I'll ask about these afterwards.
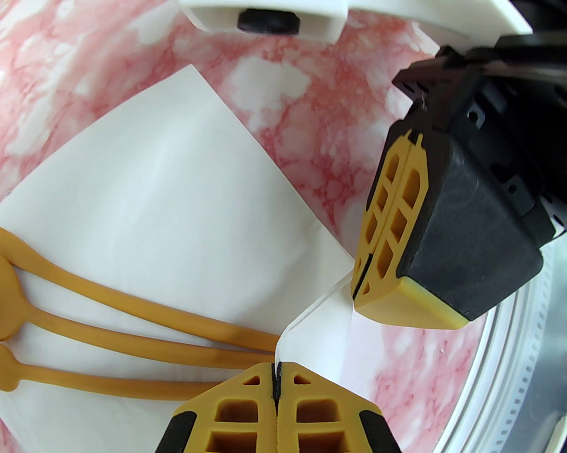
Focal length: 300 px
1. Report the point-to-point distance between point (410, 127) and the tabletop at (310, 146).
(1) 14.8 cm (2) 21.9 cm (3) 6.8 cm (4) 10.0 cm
(3)
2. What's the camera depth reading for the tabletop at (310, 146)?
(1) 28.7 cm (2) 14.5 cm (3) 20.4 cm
(2)
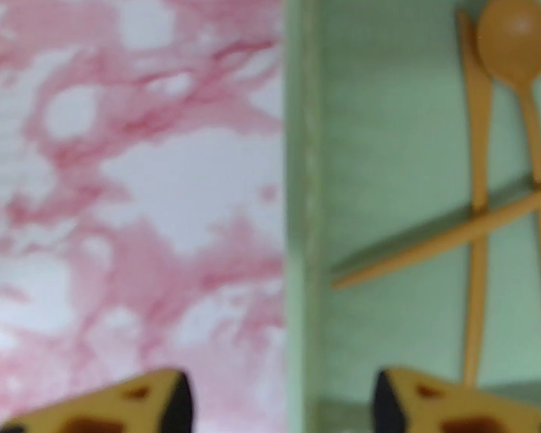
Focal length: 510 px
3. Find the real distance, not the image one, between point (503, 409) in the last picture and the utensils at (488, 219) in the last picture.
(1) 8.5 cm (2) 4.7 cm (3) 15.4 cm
(3)
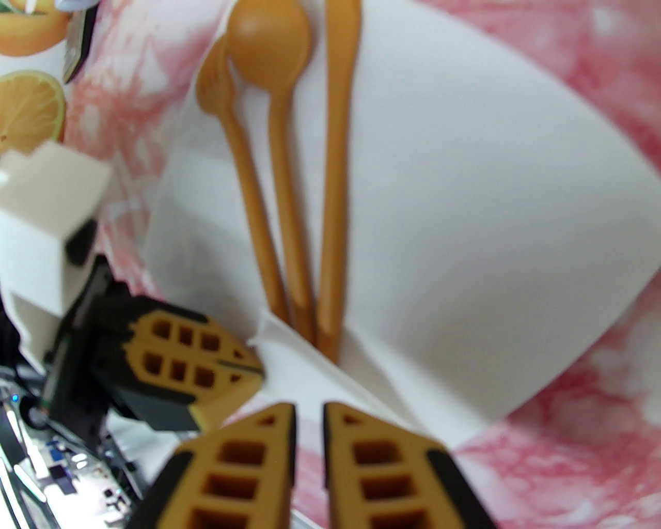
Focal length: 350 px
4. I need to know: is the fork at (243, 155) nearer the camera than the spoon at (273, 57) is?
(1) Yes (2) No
(2)
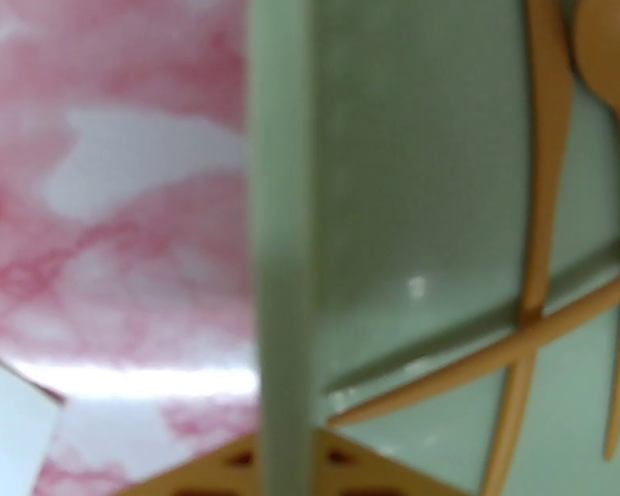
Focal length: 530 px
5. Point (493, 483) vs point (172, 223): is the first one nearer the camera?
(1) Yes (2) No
(2)
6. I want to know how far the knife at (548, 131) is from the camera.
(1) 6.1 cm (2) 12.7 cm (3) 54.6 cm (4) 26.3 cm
(2)
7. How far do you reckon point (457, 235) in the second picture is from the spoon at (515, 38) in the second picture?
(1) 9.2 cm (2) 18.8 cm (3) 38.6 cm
(1)
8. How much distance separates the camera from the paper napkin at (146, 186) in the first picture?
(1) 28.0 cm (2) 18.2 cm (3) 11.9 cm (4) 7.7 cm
(3)
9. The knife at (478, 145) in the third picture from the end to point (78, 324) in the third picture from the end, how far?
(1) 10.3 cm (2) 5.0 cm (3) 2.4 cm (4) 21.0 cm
(4)
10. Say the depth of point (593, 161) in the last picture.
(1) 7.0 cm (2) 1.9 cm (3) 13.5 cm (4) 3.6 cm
(3)
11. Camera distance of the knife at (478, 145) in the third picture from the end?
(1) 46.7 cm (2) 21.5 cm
(2)
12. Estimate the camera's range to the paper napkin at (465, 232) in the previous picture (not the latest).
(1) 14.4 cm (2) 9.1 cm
(2)
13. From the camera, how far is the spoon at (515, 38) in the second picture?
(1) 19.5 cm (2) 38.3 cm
(1)
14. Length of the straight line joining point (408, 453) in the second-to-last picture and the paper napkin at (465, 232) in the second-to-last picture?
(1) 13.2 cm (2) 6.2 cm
(2)
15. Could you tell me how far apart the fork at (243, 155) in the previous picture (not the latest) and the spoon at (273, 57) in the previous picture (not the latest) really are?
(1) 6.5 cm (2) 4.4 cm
(2)
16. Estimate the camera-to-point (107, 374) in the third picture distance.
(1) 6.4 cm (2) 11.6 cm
(2)
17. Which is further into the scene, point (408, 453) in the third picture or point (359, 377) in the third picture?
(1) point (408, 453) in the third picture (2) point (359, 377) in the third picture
(2)
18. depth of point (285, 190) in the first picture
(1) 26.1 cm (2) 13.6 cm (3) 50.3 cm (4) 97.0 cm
(2)
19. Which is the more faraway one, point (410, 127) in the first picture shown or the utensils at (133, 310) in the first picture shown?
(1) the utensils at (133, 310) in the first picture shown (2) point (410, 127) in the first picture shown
(1)
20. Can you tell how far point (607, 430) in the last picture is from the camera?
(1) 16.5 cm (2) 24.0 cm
(1)
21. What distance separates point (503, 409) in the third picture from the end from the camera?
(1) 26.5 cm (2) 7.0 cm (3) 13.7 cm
(2)
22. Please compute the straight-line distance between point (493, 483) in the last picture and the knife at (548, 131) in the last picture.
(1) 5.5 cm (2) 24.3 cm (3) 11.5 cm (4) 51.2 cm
(3)
